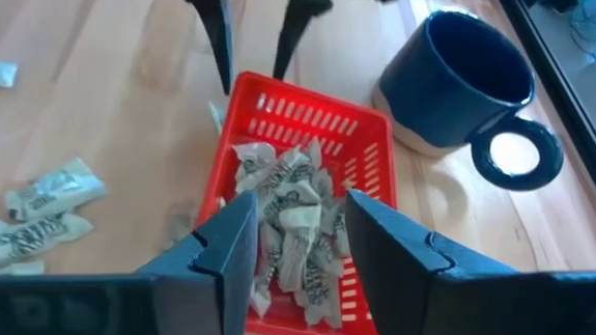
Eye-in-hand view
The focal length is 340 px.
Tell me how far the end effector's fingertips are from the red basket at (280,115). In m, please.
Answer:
0.142 m
